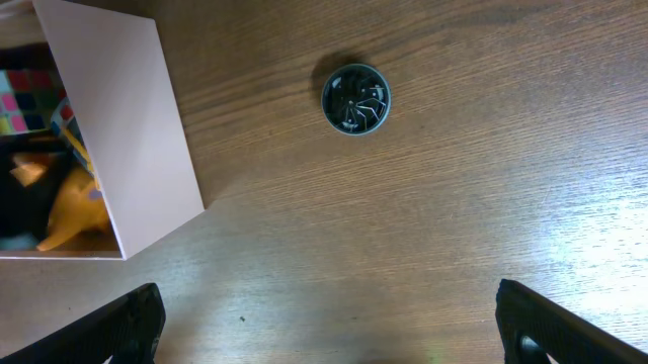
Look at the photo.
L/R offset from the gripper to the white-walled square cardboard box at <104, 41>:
Left by 16cm
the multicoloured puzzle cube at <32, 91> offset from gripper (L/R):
Left by 27cm
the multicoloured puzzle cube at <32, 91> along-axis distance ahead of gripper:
24cm
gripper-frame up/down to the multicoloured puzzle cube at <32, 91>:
Up by 2cm
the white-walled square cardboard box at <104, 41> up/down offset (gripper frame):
Up by 6cm
